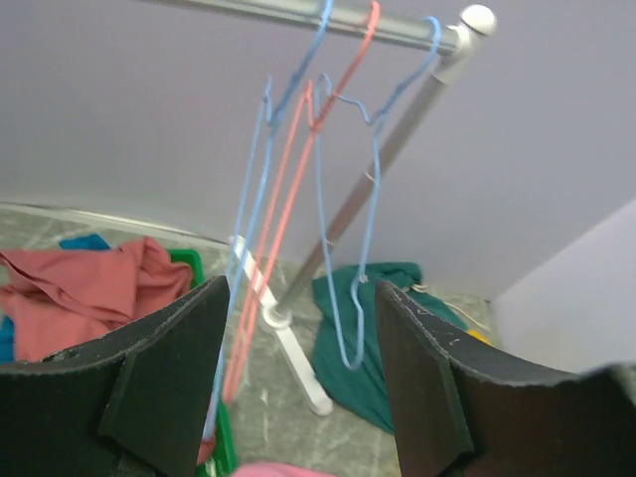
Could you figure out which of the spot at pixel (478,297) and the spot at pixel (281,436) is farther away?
The spot at pixel (478,297).

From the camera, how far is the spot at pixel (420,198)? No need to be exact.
74 centimetres.

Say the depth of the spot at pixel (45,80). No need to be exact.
53 centimetres.

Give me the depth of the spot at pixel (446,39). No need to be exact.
32 centimetres.

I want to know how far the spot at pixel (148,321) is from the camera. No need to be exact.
10 centimetres.

